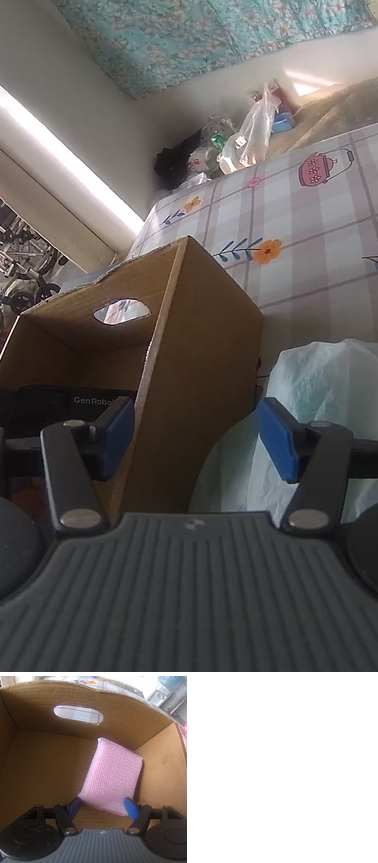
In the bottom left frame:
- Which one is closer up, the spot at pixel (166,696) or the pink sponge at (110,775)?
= pink sponge at (110,775)
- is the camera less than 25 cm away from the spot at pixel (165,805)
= yes
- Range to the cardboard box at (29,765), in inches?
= 6.6
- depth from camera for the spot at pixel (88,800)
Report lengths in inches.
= 5.9
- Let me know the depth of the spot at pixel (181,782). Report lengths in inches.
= 3.9
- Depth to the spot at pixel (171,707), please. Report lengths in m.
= 1.161
